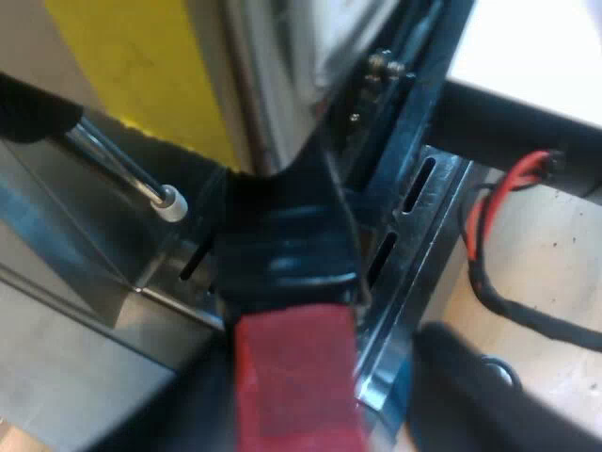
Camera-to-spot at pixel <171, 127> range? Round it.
Around 8 centimetres.
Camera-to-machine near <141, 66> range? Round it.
Around 7 centimetres.
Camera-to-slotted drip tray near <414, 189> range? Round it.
Around 28 centimetres.
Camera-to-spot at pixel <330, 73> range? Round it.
Around 9 centimetres.
